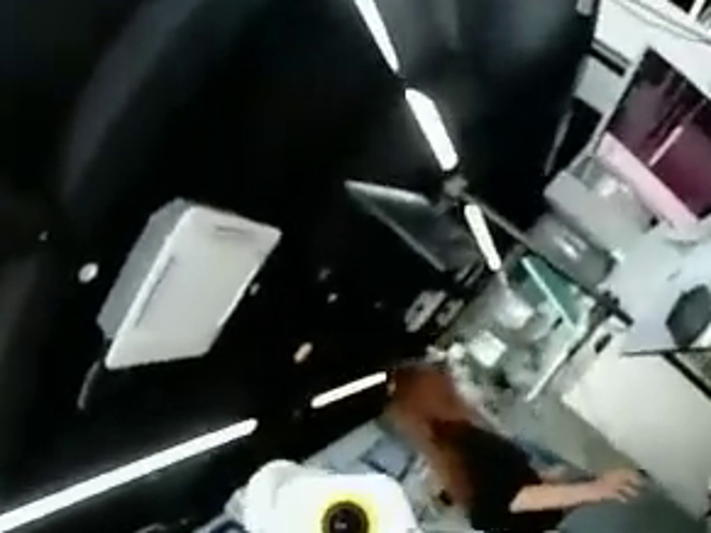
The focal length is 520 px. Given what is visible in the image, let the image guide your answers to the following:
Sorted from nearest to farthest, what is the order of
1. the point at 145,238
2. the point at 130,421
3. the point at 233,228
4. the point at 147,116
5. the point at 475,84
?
1. the point at 475,84
2. the point at 147,116
3. the point at 145,238
4. the point at 233,228
5. the point at 130,421

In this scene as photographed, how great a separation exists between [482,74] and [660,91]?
27.5 cm

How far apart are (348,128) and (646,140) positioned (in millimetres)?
2710

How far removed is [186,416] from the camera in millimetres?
3850

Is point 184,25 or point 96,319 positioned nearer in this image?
point 184,25

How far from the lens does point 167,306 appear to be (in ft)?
8.274

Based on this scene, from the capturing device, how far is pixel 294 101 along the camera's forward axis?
8.938 ft

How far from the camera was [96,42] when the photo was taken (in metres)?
1.675

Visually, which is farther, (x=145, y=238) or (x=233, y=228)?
(x=233, y=228)

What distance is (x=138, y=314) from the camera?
92.36 inches

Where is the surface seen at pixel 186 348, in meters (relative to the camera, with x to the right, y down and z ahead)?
(-0.997, 0.440, 2.908)

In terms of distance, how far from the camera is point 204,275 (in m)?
2.647

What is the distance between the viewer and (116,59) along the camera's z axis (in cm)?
179.3

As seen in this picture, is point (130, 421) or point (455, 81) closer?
point (455, 81)

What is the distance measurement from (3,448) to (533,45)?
3.038 metres

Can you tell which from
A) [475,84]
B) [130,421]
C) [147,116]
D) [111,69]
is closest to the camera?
[475,84]

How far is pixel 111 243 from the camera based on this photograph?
2322mm

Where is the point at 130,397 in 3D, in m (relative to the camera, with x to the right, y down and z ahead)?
(-1.517, 0.784, 3.138)

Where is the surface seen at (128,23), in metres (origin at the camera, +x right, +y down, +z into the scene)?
(-0.899, -0.981, 1.726)

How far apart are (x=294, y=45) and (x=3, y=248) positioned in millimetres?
1625

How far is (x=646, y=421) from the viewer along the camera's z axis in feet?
4.678

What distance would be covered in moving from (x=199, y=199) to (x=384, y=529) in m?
2.646

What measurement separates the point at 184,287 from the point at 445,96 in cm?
196.5
